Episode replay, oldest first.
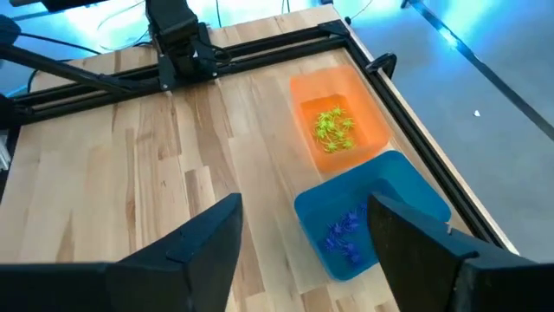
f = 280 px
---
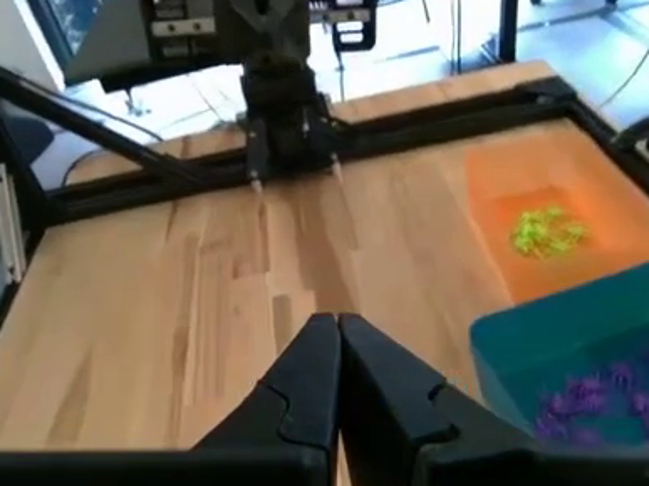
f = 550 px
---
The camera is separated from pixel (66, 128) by 2.1 feet.
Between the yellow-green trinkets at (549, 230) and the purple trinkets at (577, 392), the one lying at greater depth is the yellow-green trinkets.
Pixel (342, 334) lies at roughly 0.3 feet from the camera.
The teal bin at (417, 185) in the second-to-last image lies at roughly 1.4 feet from the camera.
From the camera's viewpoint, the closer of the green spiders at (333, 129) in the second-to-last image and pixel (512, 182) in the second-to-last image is the green spiders at (333, 129) in the second-to-last image.
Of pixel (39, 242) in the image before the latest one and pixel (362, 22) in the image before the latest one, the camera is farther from pixel (362, 22) in the image before the latest one.
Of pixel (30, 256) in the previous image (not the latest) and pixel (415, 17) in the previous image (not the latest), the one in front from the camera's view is pixel (30, 256) in the previous image (not the latest).
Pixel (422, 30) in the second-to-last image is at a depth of 6.8 feet.
